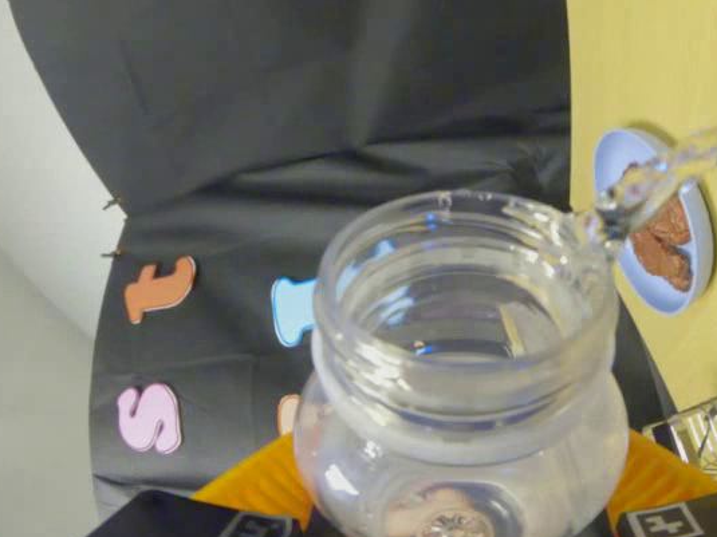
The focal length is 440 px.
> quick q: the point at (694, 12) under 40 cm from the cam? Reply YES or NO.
YES
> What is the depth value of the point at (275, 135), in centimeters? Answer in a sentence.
The point at (275, 135) has a depth from the camera of 99.1 cm.
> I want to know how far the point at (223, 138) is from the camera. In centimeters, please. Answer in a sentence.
In this image, the depth of the point at (223, 138) is roughly 100.1 cm.
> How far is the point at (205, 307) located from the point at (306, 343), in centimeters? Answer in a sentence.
The point at (205, 307) and the point at (306, 343) are 36.0 cm apart.
